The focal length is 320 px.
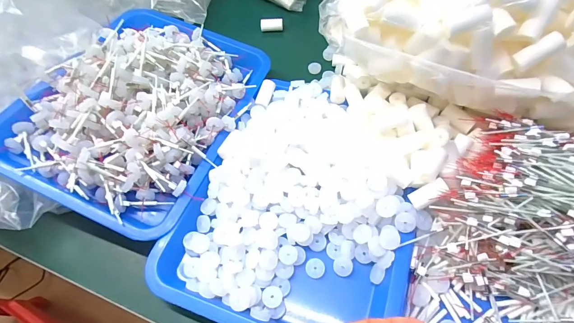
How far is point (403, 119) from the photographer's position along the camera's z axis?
0.391m

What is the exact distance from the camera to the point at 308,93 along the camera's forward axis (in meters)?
0.457

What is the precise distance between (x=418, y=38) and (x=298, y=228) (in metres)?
0.239

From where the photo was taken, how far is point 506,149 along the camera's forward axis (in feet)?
1.086

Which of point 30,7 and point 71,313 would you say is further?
point 71,313

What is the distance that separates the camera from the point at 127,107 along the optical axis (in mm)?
396

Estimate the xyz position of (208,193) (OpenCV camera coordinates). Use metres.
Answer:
(-0.096, 0.039, 0.394)

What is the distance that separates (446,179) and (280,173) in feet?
0.613

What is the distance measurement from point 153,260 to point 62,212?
0.556ft

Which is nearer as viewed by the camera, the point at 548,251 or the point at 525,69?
the point at 548,251

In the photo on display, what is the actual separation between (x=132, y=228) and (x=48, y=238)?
0.481ft

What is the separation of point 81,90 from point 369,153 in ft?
1.152

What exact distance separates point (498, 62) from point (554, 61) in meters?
0.047

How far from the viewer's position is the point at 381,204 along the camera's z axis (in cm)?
34.4

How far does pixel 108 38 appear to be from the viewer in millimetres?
428

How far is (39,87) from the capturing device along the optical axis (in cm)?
41.4

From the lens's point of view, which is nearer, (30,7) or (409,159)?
(409,159)

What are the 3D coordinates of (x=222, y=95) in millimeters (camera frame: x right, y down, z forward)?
(-91, -92, 453)

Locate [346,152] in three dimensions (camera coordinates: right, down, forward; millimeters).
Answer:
(72, -11, 393)

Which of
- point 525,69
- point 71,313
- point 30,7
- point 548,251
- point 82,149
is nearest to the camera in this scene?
point 548,251

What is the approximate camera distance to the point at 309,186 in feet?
1.281

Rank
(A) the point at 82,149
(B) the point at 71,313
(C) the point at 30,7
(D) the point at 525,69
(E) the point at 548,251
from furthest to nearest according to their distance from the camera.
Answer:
(B) the point at 71,313, (C) the point at 30,7, (A) the point at 82,149, (D) the point at 525,69, (E) the point at 548,251

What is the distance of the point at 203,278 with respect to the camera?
34.3cm
